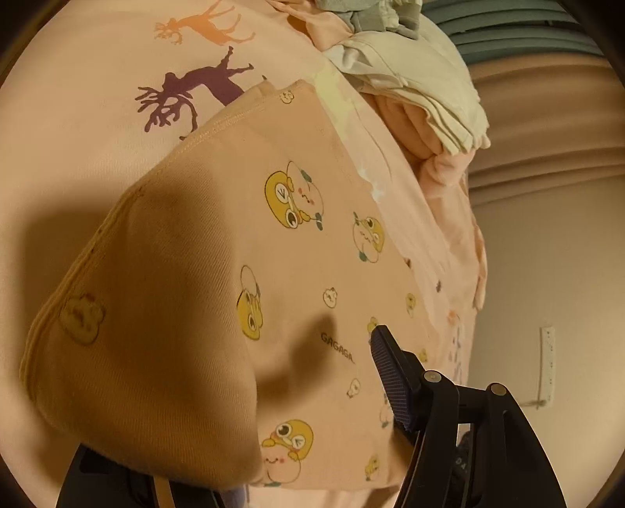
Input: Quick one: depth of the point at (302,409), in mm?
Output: 119
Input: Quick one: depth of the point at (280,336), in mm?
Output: 118
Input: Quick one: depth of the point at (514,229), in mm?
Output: 1070
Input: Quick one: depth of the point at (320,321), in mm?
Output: 140
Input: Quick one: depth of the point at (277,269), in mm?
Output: 121
